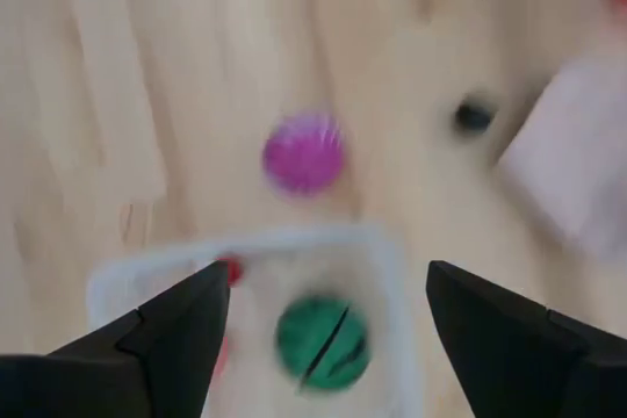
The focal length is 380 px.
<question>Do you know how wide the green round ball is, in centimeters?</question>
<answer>About 5.4 cm</answer>
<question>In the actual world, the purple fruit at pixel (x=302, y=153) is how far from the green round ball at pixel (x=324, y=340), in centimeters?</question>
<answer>About 11.1 cm</answer>
